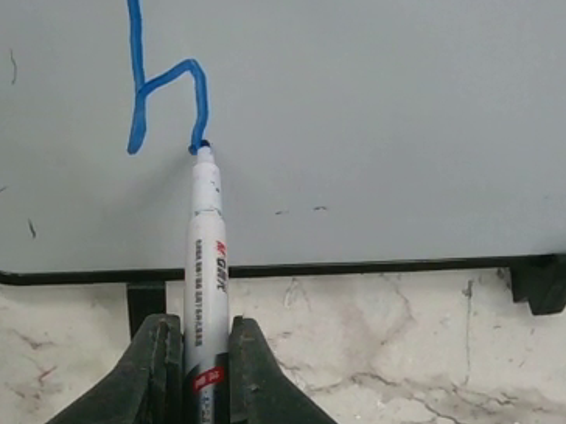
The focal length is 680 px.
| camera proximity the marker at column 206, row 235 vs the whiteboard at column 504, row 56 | the marker |
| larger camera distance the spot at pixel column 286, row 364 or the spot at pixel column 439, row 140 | the spot at pixel column 286, row 364 |
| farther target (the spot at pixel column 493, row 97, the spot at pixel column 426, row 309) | the spot at pixel column 426, row 309 |
